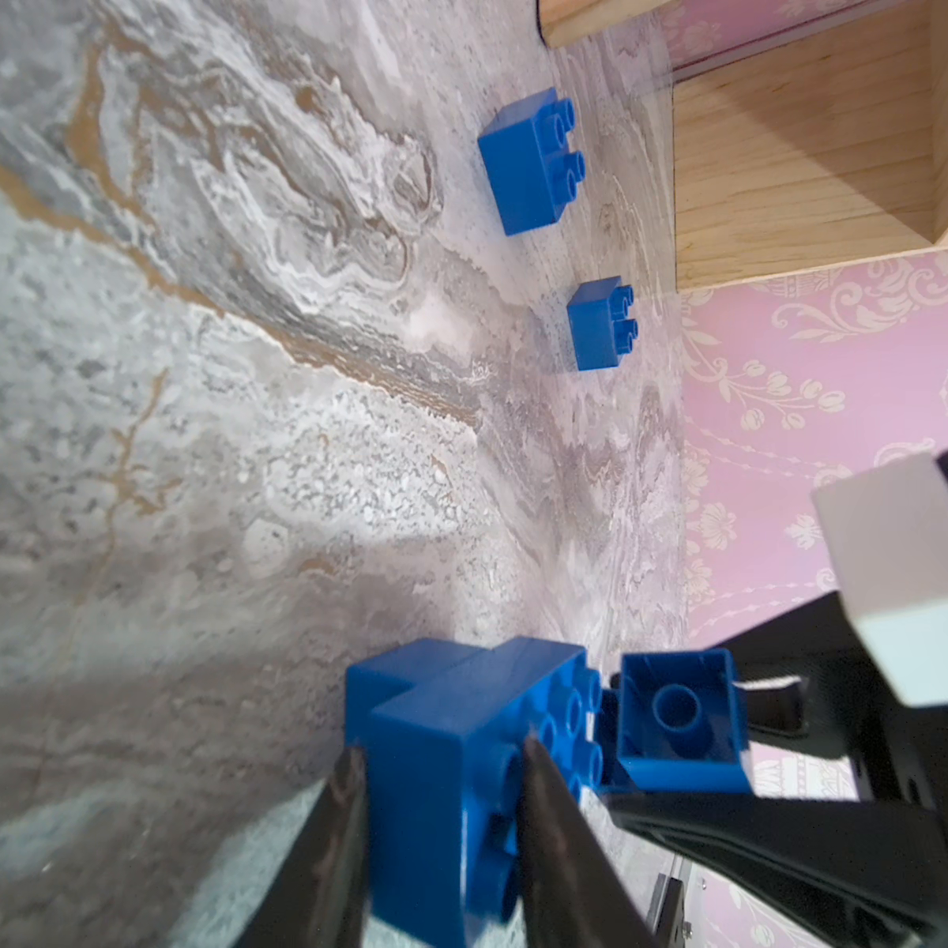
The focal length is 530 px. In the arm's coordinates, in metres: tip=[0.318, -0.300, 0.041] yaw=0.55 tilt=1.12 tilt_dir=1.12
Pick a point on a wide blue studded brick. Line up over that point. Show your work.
Wide blue studded brick: at (668, 728)
Spot straight below the gripper: (325, 730)
Error right in the image ≈ 0.076 m
Error up in the image ≈ -0.016 m
Image right, in the arm's axes = (cos(yaw), sin(yaw)) = (cos(0.55), sin(0.55)) = (0.853, 0.523)
Image up, in the arm's axes = (-sin(yaw), cos(yaw)) = (-0.523, 0.853)
Move = error right · image right + error up · image up = 0.076 · (0.853, 0.523) + (-0.016) · (-0.523, 0.853) = (0.073, 0.026) m
Target = tip + move = (0.318, -0.300) + (0.073, 0.026) = (0.391, -0.274) m
Distance to move = √(0.073² + 0.026²) = 0.077 m
Lined up before moving (within 0.02 m)? 0.077 ≥ 0.02, so no
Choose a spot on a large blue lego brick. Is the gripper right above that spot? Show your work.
Large blue lego brick: at (537, 172)
Spot straight below the gripper: (325, 730)
Error right in the image ≈ 0.079 m
Error up in the image ≈ 0.143 m
Image right, in the arm's axes = (cos(yaw), sin(yaw)) = (cos(0.55), sin(0.55)) = (0.853, 0.523)
Image up, in the arm's axes = (-sin(yaw), cos(yaw)) = (-0.523, 0.853)
Move = error right · image right + error up · image up = 0.079 · (0.853, 0.523) + 0.143 · (-0.523, 0.853) = (-0.007, 0.163) m
Target = tip + move = (0.318, -0.300) + (-0.007, 0.163) = (0.311, -0.137) m
Distance to move = √((-0.007)² + 0.163²) = 0.163 m
Lined up (within 0.02 m)? 0.163 ≥ 0.02, so no
